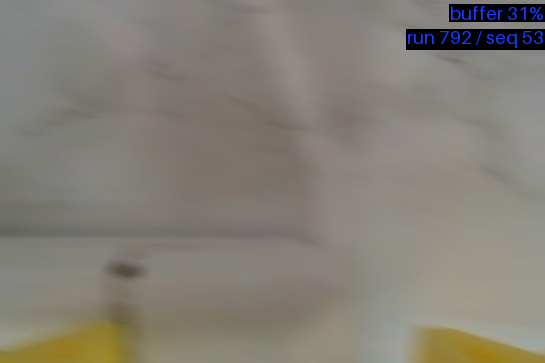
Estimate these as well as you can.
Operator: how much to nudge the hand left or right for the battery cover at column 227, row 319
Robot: Left 0.7 cm
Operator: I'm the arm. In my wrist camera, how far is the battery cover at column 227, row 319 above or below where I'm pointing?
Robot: Up 0.8 cm
